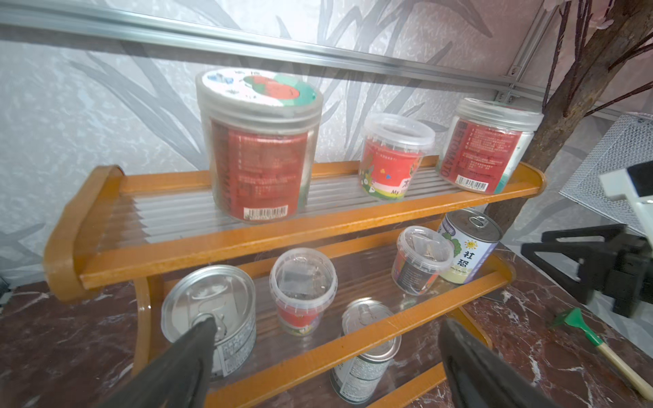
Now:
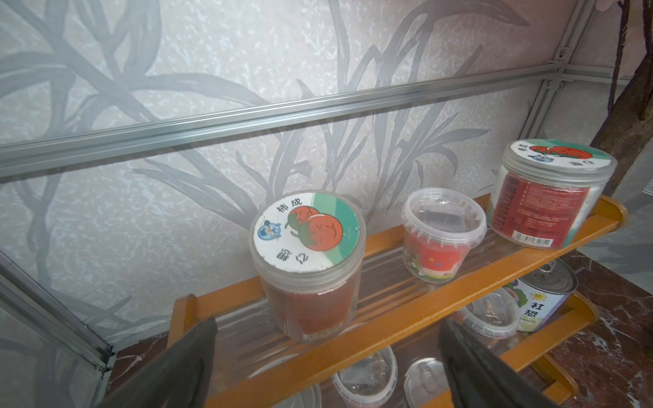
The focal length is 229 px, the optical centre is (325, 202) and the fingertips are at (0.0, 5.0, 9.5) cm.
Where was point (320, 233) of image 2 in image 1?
[276, 90]
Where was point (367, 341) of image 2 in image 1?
[312, 226]
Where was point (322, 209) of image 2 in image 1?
[281, 81]
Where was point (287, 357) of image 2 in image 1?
[223, 230]
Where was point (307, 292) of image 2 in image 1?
[253, 131]
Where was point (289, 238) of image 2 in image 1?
[242, 86]
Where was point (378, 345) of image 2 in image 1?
[322, 231]
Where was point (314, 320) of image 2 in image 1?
[258, 185]
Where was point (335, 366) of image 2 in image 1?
[274, 239]
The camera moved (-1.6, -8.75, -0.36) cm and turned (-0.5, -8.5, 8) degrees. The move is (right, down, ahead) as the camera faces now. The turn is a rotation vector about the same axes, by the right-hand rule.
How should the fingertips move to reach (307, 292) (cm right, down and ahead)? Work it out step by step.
Same point in image 1: (253, 131)
Lens distortion: small
Corrected for the turn = (253, 131) rotated by (0.5, 8.5, -8) degrees = (280, 140)
Shift in y = 140 - 292 = -152 px
Pixels from centre = 140 - 202 = -62 px
Depth = (focal length * move down - pixels from centre * move ahead) / shift = (229 * (-8.75) - (-62) * (-0.36)) / (-152) = (-2003.75 - 22.32) / (-152) = -2026.07 / (-152) = 13.3 cm
Right of the camera: about -1.0 cm
Down from the camera: about 4.9 cm
Offset = (right, down, depth) - fingertips = (-1.0, 4.9, 13.3) - (0.0, 5.0, 9.5) = (-1.0, -0.1, 3.8) cm
If I closed now, would that point be between the fingertips? no
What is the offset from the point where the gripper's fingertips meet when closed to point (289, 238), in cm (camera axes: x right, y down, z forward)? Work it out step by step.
Same point in image 1: (242, 86)
Lens distortion: small
Corrected for the turn = (242, 86) rotated by (0.5, 8.5, -8) degrees = (264, 99)
Shift in y = 99 - 238 = -139 px
Pixels from centre = 99 - 202 = -103 px
Depth = (focal length * move down - pixels from centre * move ahead) / shift = (229 * (-8.75) - (-103) * (-0.36)) / (-139) = (-2003.75 - 37.08) / (-139) = -2040.83 / (-139) = 14.7 cm
Right of the camera: about -2.2 cm
Down from the camera: about 2.2 cm
Offset = (right, down, depth) - fingertips = (-2.2, 2.2, 14.7) - (0.0, 5.0, 9.5) = (-2.2, -2.8, 5.2) cm
If I closed now, would that point be between the fingertips? no
